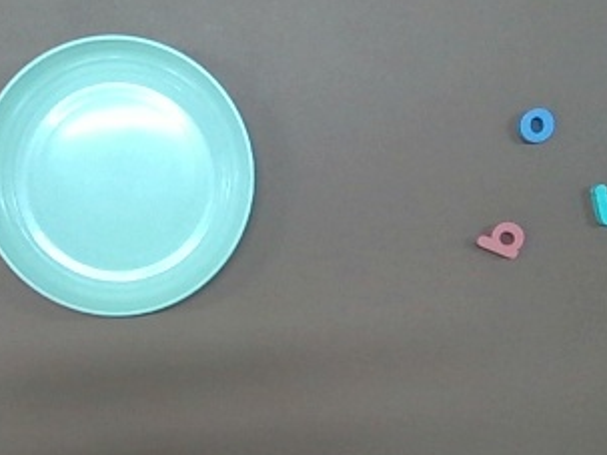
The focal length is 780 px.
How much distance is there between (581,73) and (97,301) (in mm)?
393

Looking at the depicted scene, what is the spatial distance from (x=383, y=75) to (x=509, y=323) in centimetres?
21.1

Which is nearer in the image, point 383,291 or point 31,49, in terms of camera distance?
point 31,49

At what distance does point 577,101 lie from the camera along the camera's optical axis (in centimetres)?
61.6

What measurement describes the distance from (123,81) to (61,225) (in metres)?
0.114

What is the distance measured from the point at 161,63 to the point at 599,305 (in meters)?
0.378

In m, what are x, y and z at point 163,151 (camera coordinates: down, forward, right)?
(-0.055, 0.566, -0.103)

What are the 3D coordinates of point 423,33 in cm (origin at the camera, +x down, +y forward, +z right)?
(-14.0, 59.5, 8.4)

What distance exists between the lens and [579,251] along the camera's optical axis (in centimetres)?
62.3

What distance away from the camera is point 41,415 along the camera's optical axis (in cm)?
56.7

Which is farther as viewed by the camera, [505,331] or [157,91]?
[505,331]

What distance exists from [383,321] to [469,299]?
67mm

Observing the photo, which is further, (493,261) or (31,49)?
(493,261)

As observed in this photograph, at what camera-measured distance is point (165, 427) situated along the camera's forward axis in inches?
22.90

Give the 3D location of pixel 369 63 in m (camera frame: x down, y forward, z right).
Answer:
(-0.119, 0.591, 0.046)

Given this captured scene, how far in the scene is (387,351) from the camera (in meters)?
0.605

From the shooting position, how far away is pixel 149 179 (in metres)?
0.565

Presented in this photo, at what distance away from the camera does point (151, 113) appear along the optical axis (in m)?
0.563

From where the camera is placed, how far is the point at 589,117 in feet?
2.027

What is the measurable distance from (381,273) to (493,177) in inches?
4.29

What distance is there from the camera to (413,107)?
597 mm
